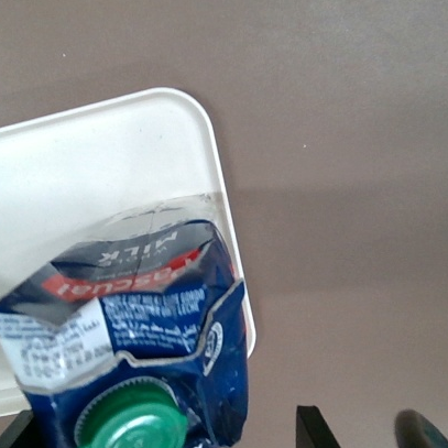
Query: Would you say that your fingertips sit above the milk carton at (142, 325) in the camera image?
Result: no
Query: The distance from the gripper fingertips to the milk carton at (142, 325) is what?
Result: about 57 mm
